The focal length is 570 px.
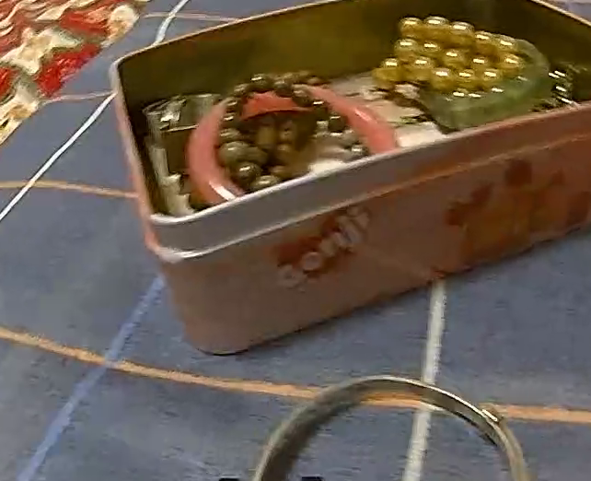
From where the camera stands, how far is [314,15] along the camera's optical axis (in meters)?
0.265

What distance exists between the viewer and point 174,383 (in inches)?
5.97

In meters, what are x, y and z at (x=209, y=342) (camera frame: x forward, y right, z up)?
(0.159, -0.025, -0.029)

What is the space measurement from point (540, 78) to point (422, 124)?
58 mm

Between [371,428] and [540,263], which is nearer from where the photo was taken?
[371,428]

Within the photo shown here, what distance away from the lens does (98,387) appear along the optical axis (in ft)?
0.491

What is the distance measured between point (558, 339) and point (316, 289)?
0.234ft

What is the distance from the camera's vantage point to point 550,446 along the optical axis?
0.404 ft

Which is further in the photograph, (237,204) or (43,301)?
(43,301)

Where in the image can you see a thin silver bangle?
(388, 383)

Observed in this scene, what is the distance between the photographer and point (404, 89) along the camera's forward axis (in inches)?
10.82

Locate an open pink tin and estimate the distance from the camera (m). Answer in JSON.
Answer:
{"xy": [406, 231], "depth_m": 0.156}

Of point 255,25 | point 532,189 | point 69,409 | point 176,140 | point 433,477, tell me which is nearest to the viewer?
point 433,477

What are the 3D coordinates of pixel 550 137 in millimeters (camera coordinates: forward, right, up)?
(156, 76, 33)

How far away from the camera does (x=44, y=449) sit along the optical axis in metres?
0.131

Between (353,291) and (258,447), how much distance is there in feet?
0.175

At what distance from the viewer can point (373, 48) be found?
28.8 cm

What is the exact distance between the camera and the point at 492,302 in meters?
0.163

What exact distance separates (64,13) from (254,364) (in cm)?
48.2
